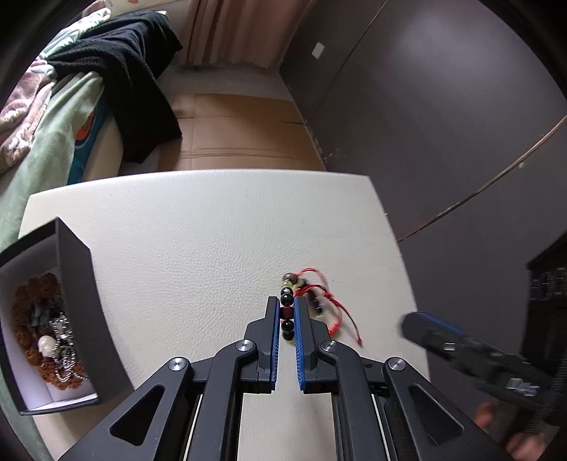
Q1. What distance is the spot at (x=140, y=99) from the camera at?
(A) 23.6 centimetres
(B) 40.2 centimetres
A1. B

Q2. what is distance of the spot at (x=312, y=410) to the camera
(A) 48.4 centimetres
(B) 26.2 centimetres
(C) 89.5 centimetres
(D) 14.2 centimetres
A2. D

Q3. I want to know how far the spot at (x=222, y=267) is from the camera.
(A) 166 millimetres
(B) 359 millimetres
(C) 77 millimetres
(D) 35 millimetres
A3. A

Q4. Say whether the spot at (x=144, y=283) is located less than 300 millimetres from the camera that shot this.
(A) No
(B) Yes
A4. B

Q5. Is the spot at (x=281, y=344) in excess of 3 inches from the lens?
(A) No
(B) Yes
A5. B

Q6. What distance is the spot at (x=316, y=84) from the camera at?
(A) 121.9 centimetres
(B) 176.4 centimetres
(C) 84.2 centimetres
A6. C

